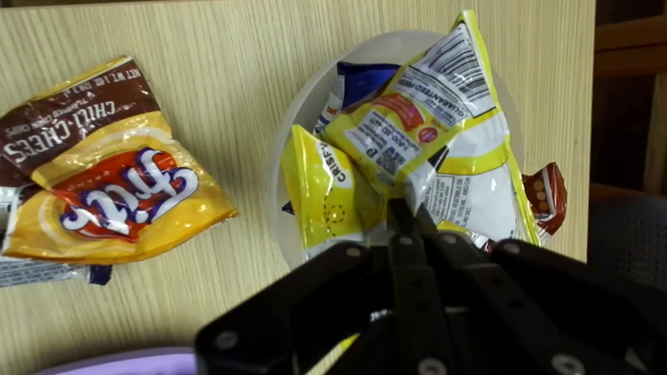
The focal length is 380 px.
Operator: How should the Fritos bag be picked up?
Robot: Gently pinch its edge
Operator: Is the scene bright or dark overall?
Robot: Bright
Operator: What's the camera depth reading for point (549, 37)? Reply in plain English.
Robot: The z-distance from the camera to point (549, 37) is 40.0 cm.
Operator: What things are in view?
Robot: Several snack bags, a pale round bowl, a purple item, a light wooden table and a black gripper are in view.
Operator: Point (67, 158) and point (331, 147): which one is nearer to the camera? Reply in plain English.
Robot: From the camera's viewpoint, the closer of point (67, 158) and point (331, 147) is point (331, 147).
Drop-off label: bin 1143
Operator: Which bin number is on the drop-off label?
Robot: The label says bin 1143.
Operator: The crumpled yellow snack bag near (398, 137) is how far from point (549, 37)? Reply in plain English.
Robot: The distance from point (549, 37) to the crumpled yellow snack bag near (398, 137) is 33.8 cm.
